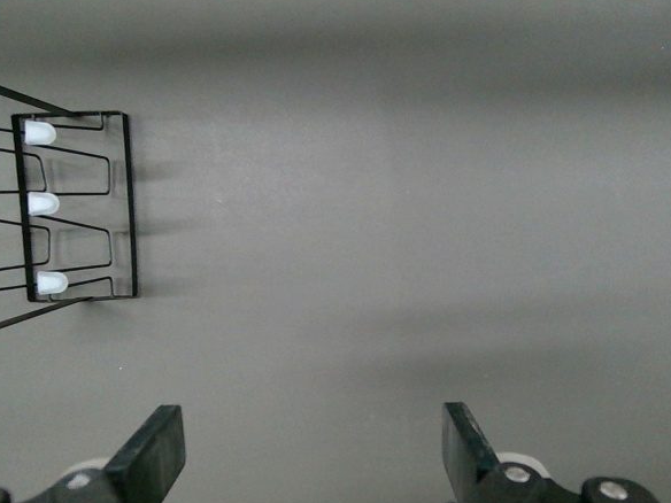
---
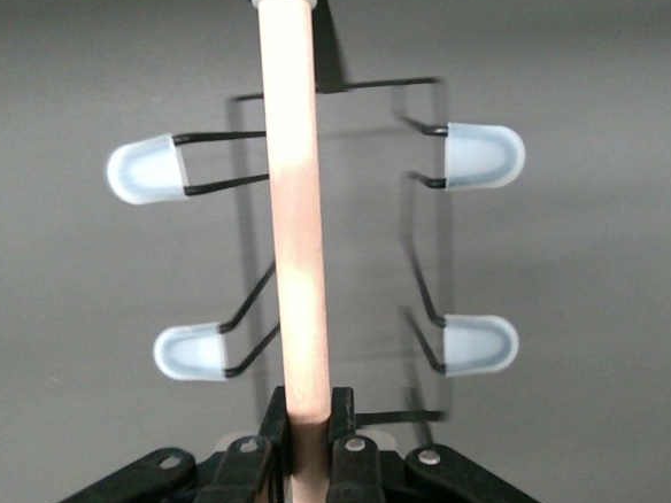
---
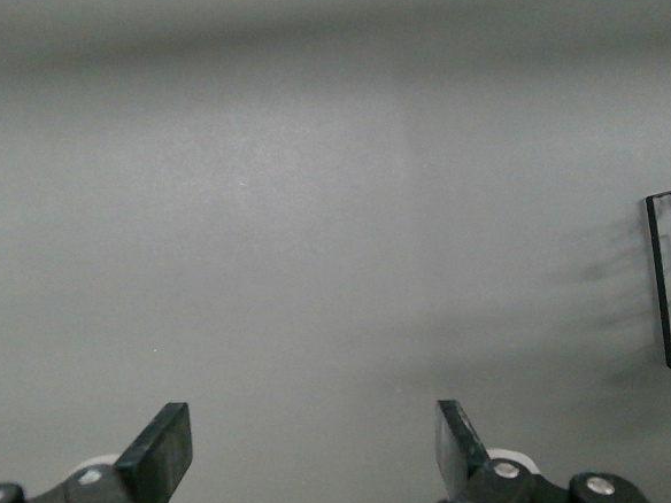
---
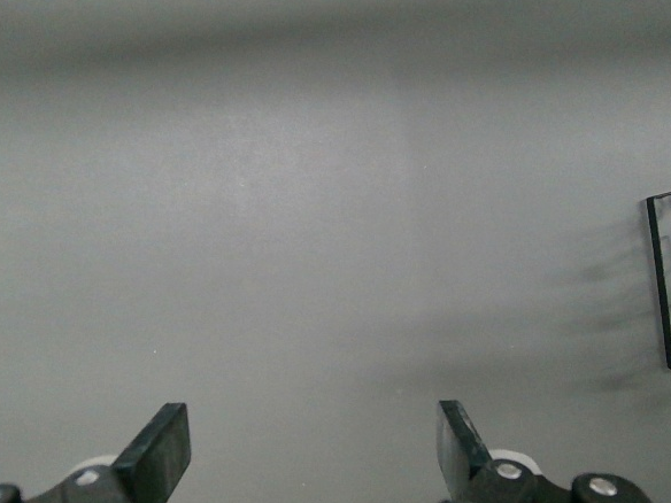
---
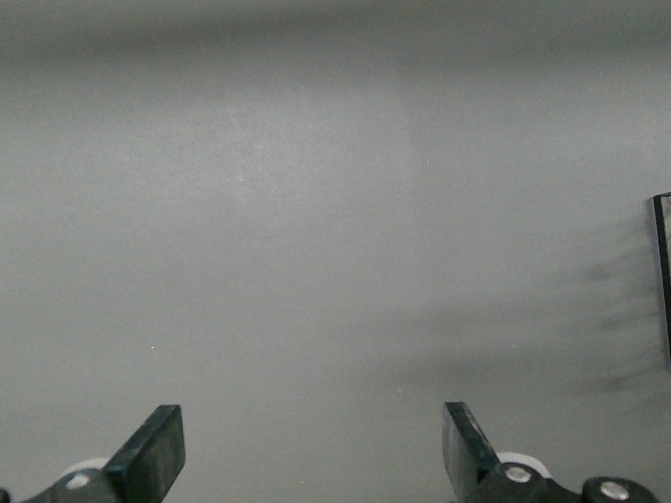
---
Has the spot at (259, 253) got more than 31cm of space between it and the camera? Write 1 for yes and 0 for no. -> 1
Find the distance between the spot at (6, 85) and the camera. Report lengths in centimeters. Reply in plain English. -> 56.5cm or so.
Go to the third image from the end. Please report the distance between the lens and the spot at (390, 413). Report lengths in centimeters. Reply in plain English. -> About 58.1cm from the camera.
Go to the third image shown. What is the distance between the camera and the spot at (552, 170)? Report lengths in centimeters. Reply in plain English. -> It's roughly 55.3cm from the lens.
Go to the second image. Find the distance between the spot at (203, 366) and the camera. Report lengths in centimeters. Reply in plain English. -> About 11.7cm.
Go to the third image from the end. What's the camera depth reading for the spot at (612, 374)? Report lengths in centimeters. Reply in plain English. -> Roughly 56.4cm.
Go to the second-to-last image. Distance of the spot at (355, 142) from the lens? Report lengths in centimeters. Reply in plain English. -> 56.1cm, roughly.
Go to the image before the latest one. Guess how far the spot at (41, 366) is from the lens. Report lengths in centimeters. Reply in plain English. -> Maybe 59.9cm.
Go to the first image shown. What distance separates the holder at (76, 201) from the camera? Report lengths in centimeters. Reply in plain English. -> The holder at (76, 201) sits about 55.2cm away.
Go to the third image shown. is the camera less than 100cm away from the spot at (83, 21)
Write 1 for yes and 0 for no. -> 1
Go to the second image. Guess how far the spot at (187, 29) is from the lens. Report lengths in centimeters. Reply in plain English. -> 43.0cm from the camera.
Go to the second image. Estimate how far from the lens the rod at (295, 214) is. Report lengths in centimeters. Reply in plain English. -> The camera is 12.2cm from the rod at (295, 214).
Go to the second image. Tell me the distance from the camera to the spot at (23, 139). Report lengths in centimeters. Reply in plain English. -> Looks like 45.3cm.
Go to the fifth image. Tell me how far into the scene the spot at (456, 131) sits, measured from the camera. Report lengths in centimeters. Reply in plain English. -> Looks like 54.3cm.
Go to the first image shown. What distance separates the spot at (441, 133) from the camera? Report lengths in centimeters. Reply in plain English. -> About 54.7cm from the camera.
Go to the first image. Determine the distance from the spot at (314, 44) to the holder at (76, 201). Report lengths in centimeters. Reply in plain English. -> Around 34.9cm, point to point.
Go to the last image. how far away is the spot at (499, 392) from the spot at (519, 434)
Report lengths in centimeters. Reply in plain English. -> About 6.4cm.
